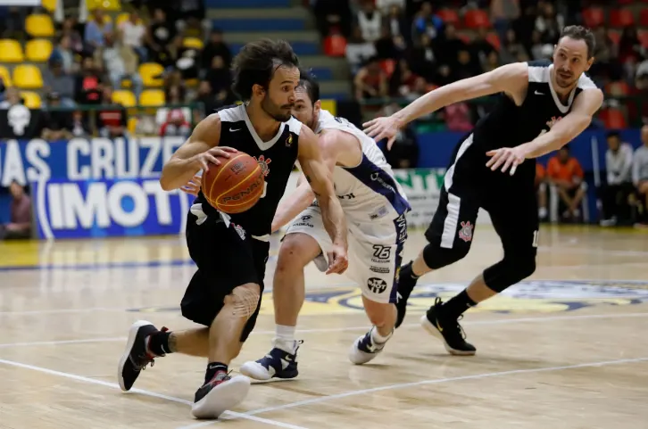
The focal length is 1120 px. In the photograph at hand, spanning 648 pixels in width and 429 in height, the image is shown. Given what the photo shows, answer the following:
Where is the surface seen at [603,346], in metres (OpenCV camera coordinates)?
(1.75, 0.82, 7.01)

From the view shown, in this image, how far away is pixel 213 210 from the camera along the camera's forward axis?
5457 mm

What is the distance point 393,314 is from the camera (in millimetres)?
6703

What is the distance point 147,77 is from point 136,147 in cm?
303

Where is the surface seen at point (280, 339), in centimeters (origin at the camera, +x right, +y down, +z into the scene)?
(-23, 67, 605)

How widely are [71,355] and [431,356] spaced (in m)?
2.20

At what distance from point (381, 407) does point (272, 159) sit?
1.31 meters

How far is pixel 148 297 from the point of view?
9.99m

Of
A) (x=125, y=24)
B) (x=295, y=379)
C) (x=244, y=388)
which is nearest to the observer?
(x=244, y=388)

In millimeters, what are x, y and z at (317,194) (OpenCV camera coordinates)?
(-34, -99, 5676)

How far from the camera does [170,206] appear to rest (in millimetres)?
18281

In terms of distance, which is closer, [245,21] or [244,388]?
[244,388]

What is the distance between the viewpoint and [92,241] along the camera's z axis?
17.3 m

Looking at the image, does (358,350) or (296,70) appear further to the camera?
(358,350)

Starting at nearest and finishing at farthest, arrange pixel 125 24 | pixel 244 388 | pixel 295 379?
pixel 244 388 → pixel 295 379 → pixel 125 24

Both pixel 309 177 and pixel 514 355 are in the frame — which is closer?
pixel 309 177

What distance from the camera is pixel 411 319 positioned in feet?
28.0

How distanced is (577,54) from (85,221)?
40.6ft

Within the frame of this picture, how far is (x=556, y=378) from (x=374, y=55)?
57.2 ft

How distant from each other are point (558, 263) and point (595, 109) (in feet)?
20.6

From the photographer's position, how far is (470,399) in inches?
212

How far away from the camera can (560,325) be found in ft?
26.2

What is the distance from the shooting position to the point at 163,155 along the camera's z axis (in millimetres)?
18672
